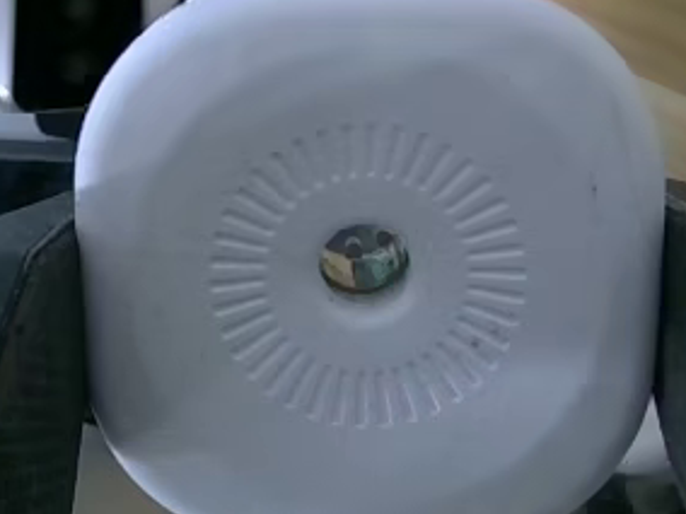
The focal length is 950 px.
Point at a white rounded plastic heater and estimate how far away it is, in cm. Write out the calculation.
Position in the image: (370, 172)
Edges: (78, 171), (663, 171)
Apparent size = 663 − 78 = 585 px
Actual size ≈ 5.5 cm
Distance from the camera = focal length × actual size ÷ apparent size = 950 × 5.5 ÷ 585 = 8.9 cm
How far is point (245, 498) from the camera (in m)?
0.095
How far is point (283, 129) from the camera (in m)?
0.087
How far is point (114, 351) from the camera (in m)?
0.092
